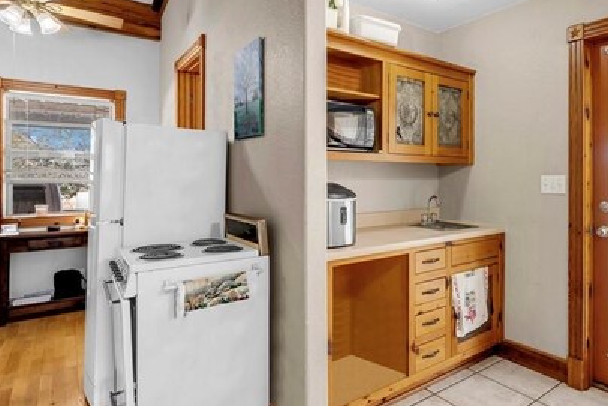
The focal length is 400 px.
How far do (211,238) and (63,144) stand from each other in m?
3.03

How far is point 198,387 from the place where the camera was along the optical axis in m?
1.92

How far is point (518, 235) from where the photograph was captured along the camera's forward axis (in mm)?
2649

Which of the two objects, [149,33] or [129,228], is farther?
[149,33]

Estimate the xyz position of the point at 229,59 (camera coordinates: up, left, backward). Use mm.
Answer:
(929, 452, -2664)

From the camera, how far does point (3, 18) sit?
313 centimetres

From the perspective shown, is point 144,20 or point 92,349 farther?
point 144,20

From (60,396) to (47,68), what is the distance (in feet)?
10.6

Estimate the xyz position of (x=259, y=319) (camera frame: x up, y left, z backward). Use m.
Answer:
(-0.55, 0.19, -2.05)

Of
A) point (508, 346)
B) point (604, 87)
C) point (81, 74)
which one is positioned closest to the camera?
point (604, 87)

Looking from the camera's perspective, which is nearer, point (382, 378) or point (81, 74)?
point (382, 378)

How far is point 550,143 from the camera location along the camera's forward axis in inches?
94.4

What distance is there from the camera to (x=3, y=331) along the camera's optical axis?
397 cm

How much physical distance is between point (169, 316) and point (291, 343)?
21.7 inches

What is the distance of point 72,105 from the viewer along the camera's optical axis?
4.69 metres

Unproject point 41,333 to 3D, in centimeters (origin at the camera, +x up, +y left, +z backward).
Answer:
(-106, 212, -388)

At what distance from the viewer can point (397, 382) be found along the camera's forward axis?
231 centimetres

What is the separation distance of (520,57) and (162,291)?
259 cm

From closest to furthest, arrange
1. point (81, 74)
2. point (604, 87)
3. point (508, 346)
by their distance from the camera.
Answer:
point (604, 87) < point (508, 346) < point (81, 74)

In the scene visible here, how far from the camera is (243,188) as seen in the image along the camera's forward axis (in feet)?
8.07

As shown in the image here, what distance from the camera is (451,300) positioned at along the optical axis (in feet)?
8.15

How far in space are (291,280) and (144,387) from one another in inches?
27.7

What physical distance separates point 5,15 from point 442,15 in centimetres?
310
